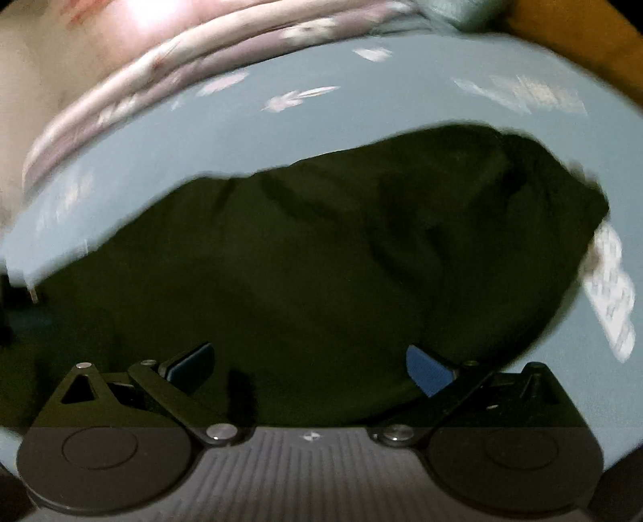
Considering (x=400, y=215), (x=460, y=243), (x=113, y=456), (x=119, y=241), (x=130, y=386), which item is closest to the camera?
(x=113, y=456)

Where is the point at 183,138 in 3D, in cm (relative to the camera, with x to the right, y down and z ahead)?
(-22.6, -24.2, 44.9)

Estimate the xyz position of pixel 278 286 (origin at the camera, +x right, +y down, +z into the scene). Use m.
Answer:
(-0.022, 0.006, 0.191)

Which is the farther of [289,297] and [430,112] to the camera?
[430,112]

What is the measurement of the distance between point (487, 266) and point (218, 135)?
410 millimetres

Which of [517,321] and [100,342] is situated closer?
[517,321]

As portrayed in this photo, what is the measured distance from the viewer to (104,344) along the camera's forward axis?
0.204 meters

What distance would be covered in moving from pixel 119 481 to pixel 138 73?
116.4 centimetres

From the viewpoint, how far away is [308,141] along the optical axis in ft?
1.027

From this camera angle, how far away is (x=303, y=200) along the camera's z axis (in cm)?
23.0

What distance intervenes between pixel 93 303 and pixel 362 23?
1000mm

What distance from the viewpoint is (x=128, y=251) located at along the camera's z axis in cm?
26.6

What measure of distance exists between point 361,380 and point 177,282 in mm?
159

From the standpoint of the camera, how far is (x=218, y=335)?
0.182 m

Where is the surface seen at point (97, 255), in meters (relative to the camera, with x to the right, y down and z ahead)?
(-0.253, -0.025, 0.285)

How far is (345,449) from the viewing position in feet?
0.176

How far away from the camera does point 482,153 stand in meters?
0.183

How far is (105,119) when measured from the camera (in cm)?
80.6

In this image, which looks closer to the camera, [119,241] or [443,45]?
[119,241]

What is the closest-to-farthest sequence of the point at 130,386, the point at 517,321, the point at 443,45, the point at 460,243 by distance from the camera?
the point at 130,386
the point at 517,321
the point at 460,243
the point at 443,45

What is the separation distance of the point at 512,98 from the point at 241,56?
80.8 centimetres

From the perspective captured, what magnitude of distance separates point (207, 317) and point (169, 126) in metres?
0.547

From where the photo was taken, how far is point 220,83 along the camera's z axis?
667mm
